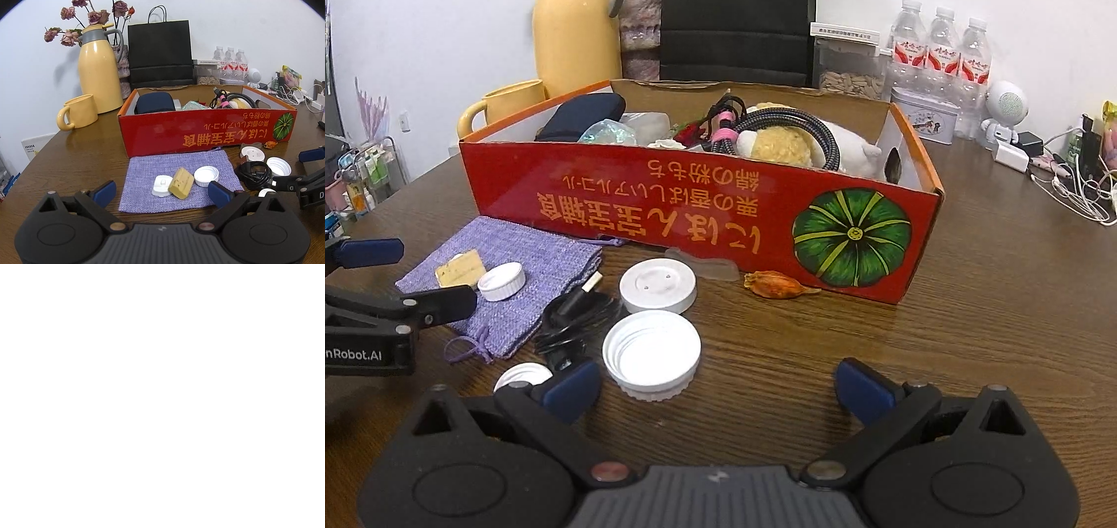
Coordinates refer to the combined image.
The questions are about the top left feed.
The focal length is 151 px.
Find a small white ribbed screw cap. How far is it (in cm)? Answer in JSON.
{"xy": [205, 175], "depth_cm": 17.1}
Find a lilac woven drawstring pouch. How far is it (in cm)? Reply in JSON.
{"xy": [178, 162], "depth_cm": 20.9}
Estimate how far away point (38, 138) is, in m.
0.768
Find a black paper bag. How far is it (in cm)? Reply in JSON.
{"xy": [160, 54], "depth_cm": 51.9}
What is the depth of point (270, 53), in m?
0.575
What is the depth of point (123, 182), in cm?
19.0
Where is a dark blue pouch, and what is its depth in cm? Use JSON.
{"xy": [155, 102], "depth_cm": 27.5}
